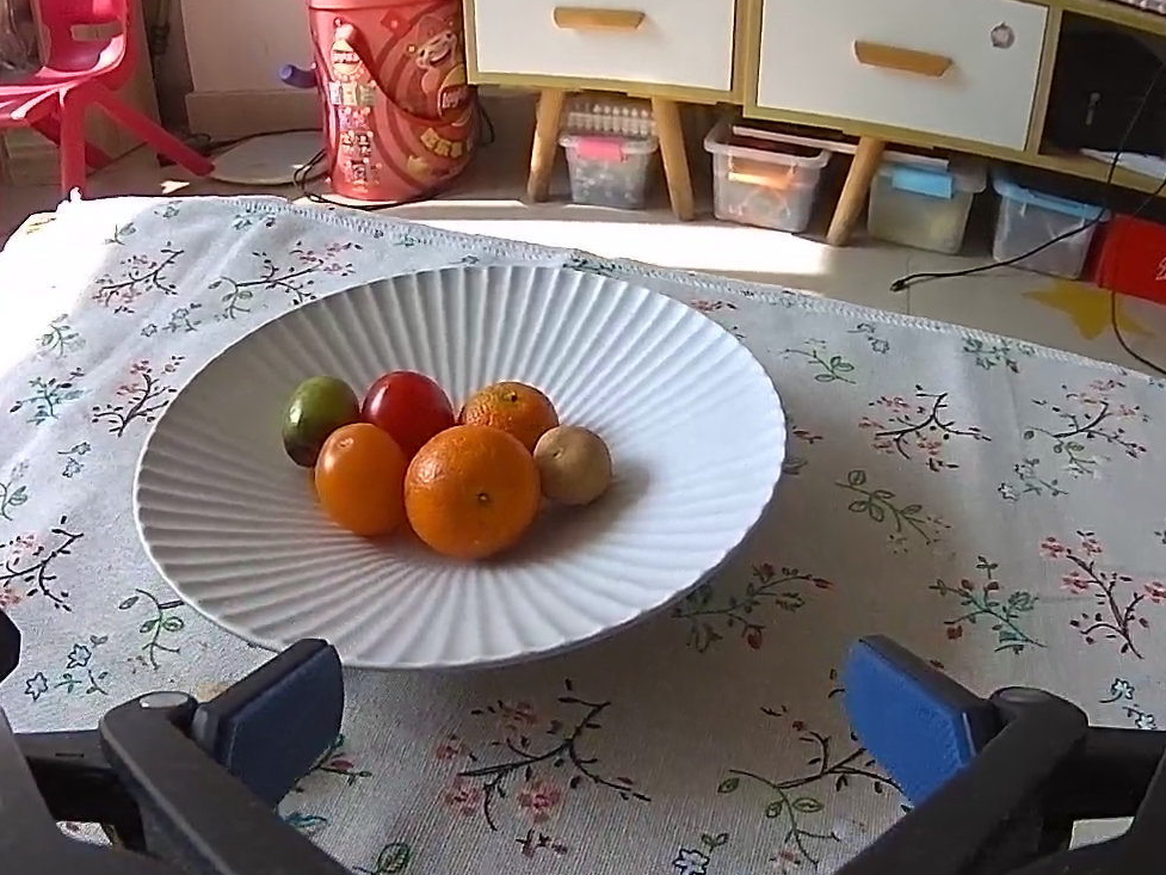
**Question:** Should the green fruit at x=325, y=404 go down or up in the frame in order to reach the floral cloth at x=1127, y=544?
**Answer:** down

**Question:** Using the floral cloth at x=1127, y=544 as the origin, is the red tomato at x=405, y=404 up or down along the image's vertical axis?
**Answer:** up

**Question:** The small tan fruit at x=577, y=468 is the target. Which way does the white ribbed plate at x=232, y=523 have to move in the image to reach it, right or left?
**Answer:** right

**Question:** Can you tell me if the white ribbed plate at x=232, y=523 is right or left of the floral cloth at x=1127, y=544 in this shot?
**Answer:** left

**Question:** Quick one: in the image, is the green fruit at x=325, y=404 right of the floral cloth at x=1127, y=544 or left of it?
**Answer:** left

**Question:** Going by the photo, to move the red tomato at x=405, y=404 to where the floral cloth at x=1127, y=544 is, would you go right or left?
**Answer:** right

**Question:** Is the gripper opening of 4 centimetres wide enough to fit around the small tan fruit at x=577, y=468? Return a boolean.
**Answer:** true

